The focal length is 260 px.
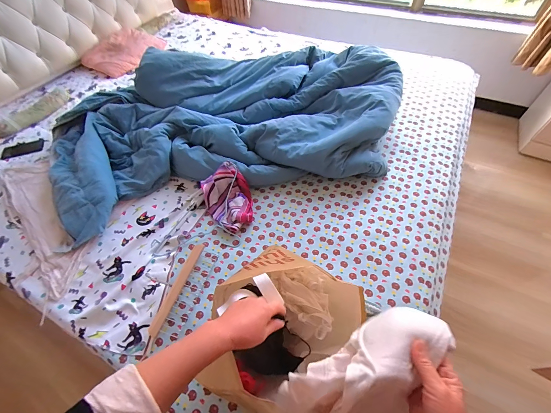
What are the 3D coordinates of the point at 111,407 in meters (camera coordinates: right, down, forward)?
(-0.168, 0.206, 0.266)

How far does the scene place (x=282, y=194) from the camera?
0.944 meters

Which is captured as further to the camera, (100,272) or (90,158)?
(90,158)

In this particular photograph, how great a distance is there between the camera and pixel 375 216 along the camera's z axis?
0.863 m

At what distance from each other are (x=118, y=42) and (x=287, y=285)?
1712mm

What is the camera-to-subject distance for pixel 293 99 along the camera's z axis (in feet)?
3.729

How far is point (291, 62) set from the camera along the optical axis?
1.211 m

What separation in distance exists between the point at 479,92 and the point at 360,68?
1391 millimetres

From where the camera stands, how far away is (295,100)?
3.718 feet

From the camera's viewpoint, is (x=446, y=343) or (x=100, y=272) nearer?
(x=446, y=343)

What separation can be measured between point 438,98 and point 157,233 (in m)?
1.358

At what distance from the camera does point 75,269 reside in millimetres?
808

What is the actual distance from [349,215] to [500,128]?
182.1cm

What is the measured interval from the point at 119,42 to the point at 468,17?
216.9 centimetres

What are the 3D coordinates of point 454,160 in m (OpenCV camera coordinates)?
(0.710, -0.182, 1.030)

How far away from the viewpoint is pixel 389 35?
196.5 centimetres

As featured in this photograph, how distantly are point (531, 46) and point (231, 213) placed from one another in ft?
6.521

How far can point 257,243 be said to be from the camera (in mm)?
831

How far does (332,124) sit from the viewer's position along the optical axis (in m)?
0.996

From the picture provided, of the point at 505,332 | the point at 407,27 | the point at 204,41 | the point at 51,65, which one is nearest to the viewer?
the point at 505,332

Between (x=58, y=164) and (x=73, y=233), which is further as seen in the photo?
(x=58, y=164)

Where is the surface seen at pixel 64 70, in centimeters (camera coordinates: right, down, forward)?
(-118.9, -76.9, 146.2)

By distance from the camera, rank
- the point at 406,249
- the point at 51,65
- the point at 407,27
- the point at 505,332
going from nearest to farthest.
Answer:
the point at 406,249
the point at 505,332
the point at 51,65
the point at 407,27
